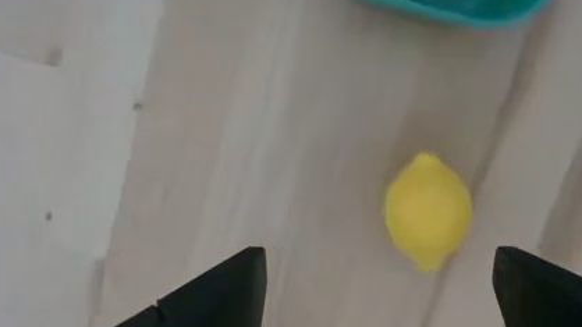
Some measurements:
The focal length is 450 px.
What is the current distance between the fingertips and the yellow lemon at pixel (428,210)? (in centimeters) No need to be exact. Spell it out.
Eleven centimetres.

